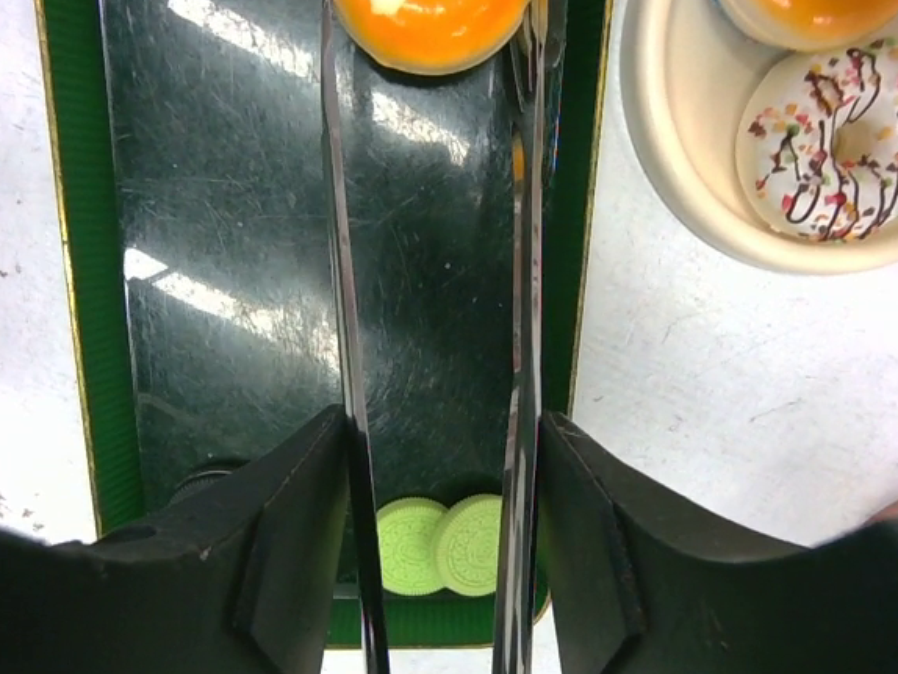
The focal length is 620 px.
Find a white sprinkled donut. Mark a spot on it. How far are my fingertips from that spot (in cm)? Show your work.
Where the fingertips would meet: pixel (443, 421), depth ≈ 14.9 cm
White sprinkled donut: pixel (842, 146), depth ≈ 21.2 cm
Forward = object depth - fingertip depth = 21.2 - 14.9 = 6.3 cm
Right of the fingertips ≈ 13.8 cm
Down from the fingertips ≈ -8.7 cm
Total distance = √(forward² + right² + down²) = √(6.3² + 13.8² + (-8.7)²) = 17.5 cm
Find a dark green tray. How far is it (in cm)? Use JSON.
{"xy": [99, 216], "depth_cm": 21.8}
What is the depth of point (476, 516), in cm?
25.0
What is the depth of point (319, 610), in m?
0.11
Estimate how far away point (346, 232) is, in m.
0.23
